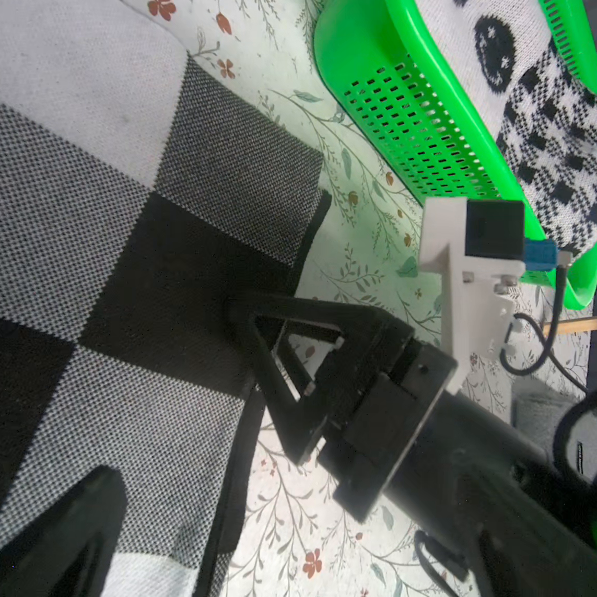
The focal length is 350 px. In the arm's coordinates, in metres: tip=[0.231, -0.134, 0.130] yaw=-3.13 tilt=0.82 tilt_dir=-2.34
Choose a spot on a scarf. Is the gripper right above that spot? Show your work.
Scarf: pixel (3, 188)
Spot straight below the gripper: (156, 399)
Error right in the image ~ -0.067 m
Error up in the image ~ 0.093 m
Image right, in the arm's axes = (cos(yaw), sin(yaw)) = (cos(-3.13), sin(-3.13)) = (-1.000, -0.012)
Image up, in the arm's axes = (-sin(yaw), cos(yaw)) = (0.012, -1.000)
Move = error right * image right + error up * image up = -0.067 * (-1.000, -0.012) + 0.093 * (0.012, -1.000) = (0.068, -0.092) m
New position = tip + move = (0.231, -0.134) + (0.068, -0.092) = (0.299, -0.226) m
Length of the move = sqrt(0.068**2 + (-0.092)**2) = 0.114 m
Lined up (within 0.02 m)? 0.114 >= 0.02, so no
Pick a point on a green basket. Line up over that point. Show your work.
Green basket: pixel (398, 107)
Spot straight below the gripper: (156, 399)
Error right in the image ~ 0.142 m
Error up in the image ~ 0.172 m
Image right, in the arm's axes = (cos(yaw), sin(yaw)) = (cos(-3.13), sin(-3.13)) = (-1.000, -0.012)
Image up, in the arm's axes = (-sin(yaw), cos(yaw)) = (0.012, -1.000)
Move = error right * image right + error up * image up = 0.142 * (-1.000, -0.012) + 0.172 * (0.012, -1.000) = (-0.140, -0.174) m
New position = tip + move = (0.231, -0.134) + (-0.140, -0.174) = (0.091, -0.308) m
Length of the move = sqrt((-0.140)**2 + (-0.174)**2) = 0.223 m
Lined up to begin with (within 0.02 m)? 0.223 >= 0.02, so no
